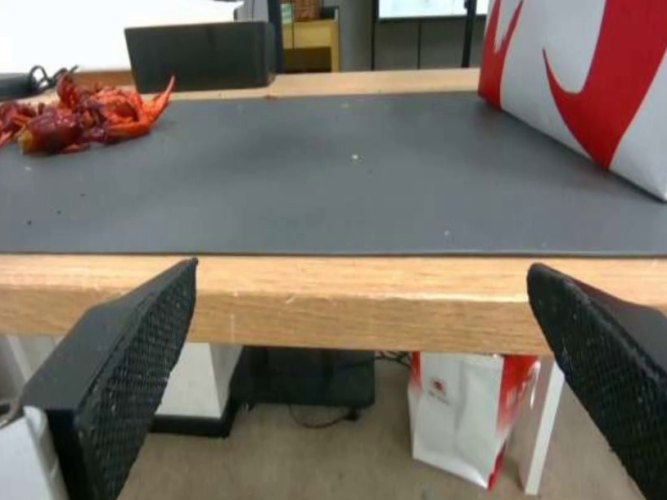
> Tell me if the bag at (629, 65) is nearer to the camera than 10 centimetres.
No
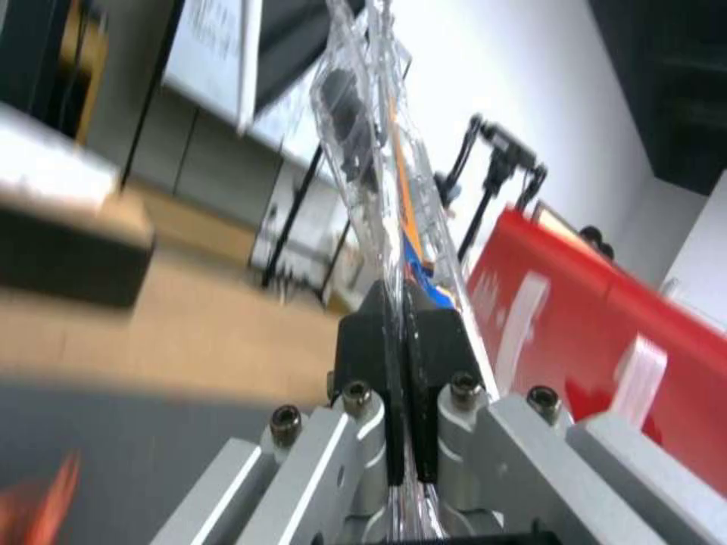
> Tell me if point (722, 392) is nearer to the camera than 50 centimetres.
Yes
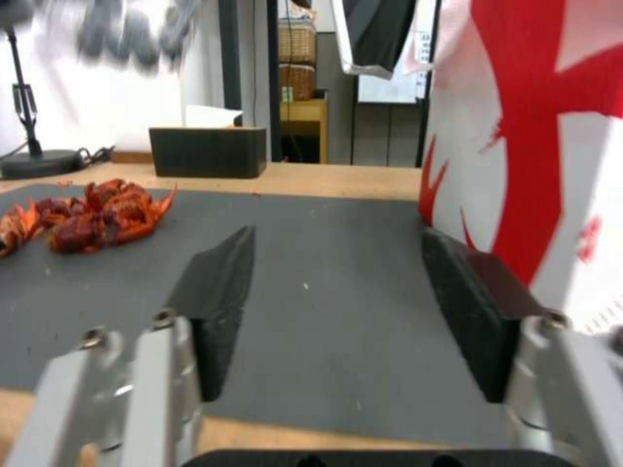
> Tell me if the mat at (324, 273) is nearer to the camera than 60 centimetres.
Yes
